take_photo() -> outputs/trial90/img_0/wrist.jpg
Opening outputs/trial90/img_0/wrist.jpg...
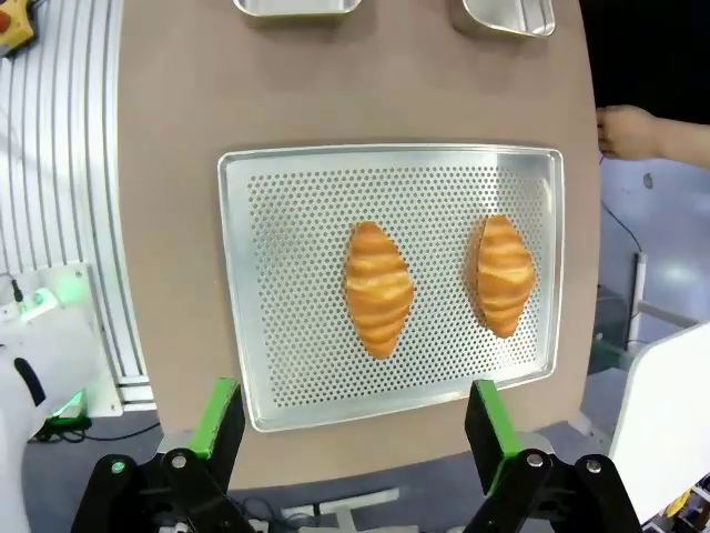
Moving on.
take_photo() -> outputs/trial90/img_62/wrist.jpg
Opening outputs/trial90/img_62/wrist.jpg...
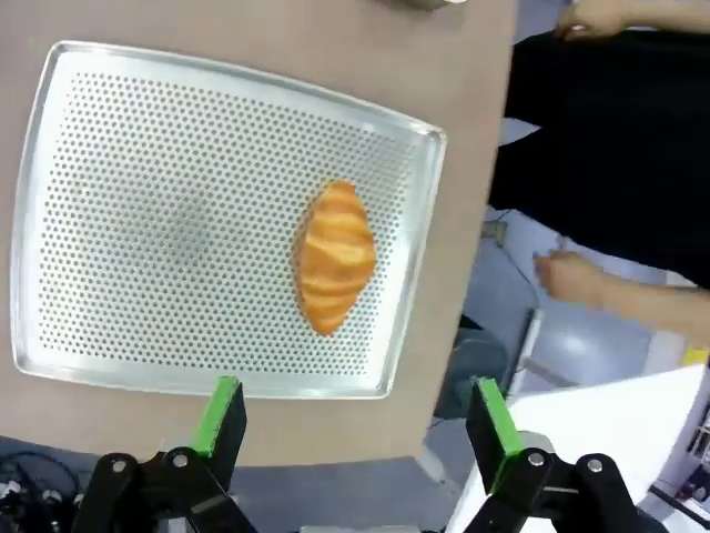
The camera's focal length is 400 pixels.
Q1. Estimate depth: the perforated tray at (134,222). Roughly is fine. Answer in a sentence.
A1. The z-distance from the camera to the perforated tray at (134,222) is 31 centimeters.

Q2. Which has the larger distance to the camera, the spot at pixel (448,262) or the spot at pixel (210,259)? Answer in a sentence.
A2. Depth comparison of the spot at pixel (448,262) and the spot at pixel (210,259): the farther is the spot at pixel (448,262).

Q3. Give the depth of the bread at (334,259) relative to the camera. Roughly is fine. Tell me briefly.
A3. The camera depth at the bread at (334,259) is 34 centimeters.

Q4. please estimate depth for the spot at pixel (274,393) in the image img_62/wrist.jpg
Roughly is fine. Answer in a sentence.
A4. In camera coordinates, the spot at pixel (274,393) in the image img_62/wrist.jpg has a depth of 40 centimeters.

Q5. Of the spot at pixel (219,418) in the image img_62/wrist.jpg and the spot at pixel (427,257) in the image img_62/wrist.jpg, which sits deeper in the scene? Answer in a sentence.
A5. Given the spot at pixel (219,418) in the image img_62/wrist.jpg and the spot at pixel (427,257) in the image img_62/wrist.jpg, the farther one from the lens is the spot at pixel (427,257) in the image img_62/wrist.jpg.

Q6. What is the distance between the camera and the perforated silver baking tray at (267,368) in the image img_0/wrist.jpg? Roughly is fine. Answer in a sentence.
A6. The camera depth at the perforated silver baking tray at (267,368) in the image img_0/wrist.jpg is 43 centimeters.

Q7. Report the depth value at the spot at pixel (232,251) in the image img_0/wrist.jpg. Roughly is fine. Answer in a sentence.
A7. The range from the camera to the spot at pixel (232,251) in the image img_0/wrist.jpg is 40 centimeters.

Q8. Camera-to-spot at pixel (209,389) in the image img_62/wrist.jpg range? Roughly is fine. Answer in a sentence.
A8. The spot at pixel (209,389) in the image img_62/wrist.jpg sits 36 centimeters from the camera.

